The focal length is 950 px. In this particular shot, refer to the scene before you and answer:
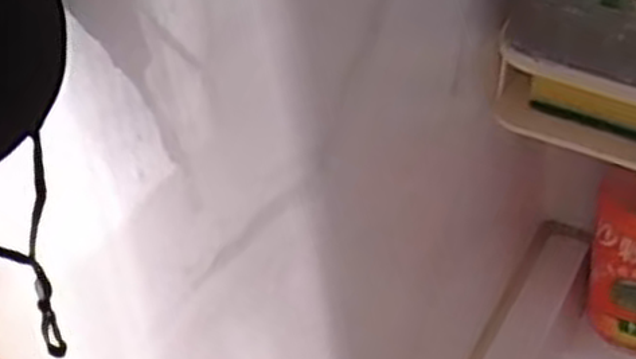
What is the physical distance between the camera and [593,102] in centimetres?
40.1

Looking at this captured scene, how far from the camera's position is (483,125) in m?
0.450

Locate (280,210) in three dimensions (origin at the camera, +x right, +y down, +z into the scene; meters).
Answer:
(-0.013, 0.010, 0.328)

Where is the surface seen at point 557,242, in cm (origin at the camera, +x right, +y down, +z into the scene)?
(14.3, 3.7, 56.7)

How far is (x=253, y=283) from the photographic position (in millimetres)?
362

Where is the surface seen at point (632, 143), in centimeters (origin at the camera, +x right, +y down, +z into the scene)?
(13.8, -1.6, 41.3)

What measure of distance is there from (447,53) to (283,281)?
0.488 ft

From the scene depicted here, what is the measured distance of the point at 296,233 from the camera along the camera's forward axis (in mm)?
331

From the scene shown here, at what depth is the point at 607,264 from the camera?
1.622 feet

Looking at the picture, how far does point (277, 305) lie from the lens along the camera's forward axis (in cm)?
36.4

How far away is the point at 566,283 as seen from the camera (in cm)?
55.0

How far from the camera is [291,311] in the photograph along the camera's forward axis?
0.360 m

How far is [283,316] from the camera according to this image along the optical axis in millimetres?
364
